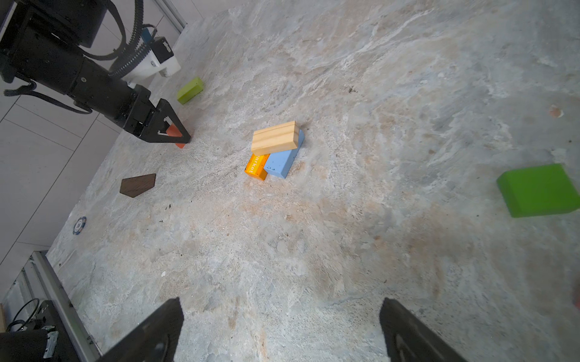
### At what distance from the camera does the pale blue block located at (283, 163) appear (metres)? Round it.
0.25 metres.

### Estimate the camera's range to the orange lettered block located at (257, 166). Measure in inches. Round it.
11 inches.

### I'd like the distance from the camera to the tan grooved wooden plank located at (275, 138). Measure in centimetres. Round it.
25 centimetres.

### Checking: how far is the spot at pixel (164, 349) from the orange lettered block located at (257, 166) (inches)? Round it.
8 inches.

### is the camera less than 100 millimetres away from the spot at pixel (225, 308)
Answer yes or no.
No.

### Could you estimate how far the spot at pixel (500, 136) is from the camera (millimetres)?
176 millimetres.

